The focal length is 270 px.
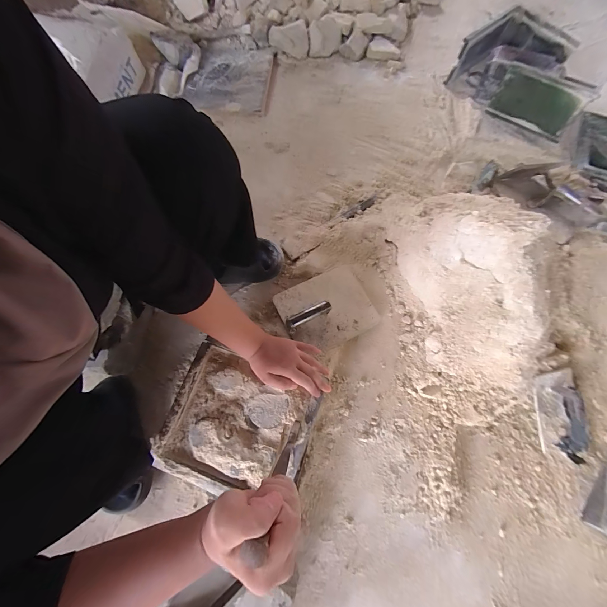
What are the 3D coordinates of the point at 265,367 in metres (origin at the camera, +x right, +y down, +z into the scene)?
(-0.062, 0.104, 0.445)

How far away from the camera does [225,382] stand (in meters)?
0.484

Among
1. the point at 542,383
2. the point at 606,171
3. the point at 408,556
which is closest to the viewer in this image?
the point at 408,556

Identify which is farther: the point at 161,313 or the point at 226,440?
the point at 161,313

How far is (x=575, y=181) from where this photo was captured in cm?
72.7

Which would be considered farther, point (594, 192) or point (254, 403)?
point (594, 192)

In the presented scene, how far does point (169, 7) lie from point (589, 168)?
1324 millimetres

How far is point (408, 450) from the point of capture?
0.574 metres

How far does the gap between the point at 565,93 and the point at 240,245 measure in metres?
0.854

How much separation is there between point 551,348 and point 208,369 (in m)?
0.722

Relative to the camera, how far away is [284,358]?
451 mm

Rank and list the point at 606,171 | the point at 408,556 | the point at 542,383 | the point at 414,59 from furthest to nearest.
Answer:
the point at 414,59, the point at 606,171, the point at 542,383, the point at 408,556

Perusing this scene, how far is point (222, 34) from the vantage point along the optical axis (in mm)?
832

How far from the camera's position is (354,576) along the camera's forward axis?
516 millimetres

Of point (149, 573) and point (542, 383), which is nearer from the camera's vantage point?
point (149, 573)

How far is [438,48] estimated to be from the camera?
833 mm

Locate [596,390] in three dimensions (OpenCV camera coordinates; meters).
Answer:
(0.651, 0.193, 0.606)

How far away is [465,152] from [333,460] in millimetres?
846

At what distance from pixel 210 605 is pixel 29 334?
1.971ft

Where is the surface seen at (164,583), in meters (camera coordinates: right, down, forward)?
(-0.112, 0.226, 0.220)

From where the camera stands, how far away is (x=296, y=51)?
0.812m

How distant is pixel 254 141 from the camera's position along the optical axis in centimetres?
75.9

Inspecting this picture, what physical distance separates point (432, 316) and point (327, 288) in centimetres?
24.1
